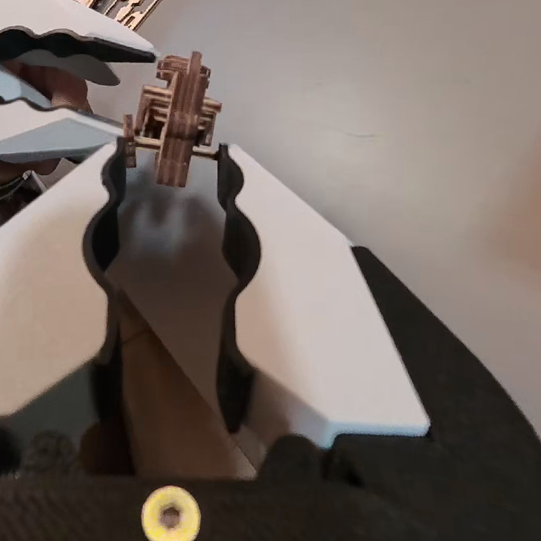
Looking at this photo, what's the depth of pixel 99,65 in m?
Answer:
About 0.195 metres
Determine the additional camera distance of pixel 149,288 over pixel 173,516. Give it in m.
Answer:
About 0.183 metres
What's the camera depth reading for pixel 92,525 in m?
Answer:
About 0.052 metres
What is the depth value of pixel 5,203 in m?
Answer:
About 0.303 metres
Work out how far pixel 250,355 is from the camera's viewpoint. Give it in m.
Answer:
About 0.076 metres
